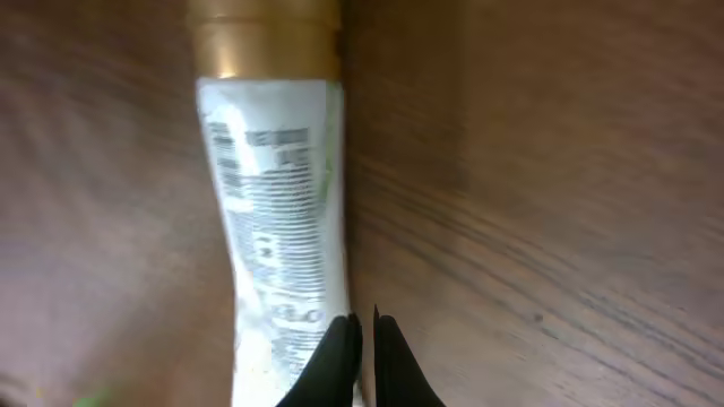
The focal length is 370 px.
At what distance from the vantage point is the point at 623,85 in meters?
0.122

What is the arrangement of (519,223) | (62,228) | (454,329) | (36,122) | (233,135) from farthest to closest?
(62,228) → (36,122) → (454,329) → (519,223) → (233,135)

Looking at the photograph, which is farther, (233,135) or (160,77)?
(160,77)

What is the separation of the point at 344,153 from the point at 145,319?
172mm

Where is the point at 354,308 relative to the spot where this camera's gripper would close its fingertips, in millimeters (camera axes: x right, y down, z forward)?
(-2, 17, 85)

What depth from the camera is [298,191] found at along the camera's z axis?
0.410 feet

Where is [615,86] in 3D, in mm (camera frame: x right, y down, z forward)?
(87, -39, 123)

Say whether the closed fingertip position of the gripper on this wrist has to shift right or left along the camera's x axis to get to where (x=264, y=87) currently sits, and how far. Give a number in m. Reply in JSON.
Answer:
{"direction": "left", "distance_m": 0.029}

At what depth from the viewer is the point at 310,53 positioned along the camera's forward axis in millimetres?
120

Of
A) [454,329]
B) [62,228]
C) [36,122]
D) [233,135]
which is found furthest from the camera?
[62,228]

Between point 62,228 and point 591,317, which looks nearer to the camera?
point 591,317

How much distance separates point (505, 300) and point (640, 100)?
9.0 cm

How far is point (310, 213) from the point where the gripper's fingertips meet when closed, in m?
0.050

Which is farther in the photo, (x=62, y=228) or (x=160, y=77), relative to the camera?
(x=62, y=228)

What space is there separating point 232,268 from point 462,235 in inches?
4.68

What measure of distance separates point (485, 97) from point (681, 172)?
0.071m

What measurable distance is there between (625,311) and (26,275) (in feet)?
1.131

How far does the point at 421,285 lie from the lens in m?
0.166

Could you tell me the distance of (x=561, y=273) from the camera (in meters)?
0.147

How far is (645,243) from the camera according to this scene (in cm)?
13.5

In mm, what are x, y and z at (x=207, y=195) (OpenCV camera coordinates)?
(-76, -4, 183)

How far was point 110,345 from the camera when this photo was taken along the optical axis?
24.4cm

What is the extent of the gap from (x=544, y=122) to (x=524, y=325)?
3.40 inches

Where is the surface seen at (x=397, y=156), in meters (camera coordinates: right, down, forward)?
(0.016, -0.019, 0.151)

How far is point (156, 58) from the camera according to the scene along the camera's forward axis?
6.57 inches

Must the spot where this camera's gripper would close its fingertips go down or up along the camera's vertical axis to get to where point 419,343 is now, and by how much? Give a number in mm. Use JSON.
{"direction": "down", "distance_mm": 33}

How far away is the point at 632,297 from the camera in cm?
14.3
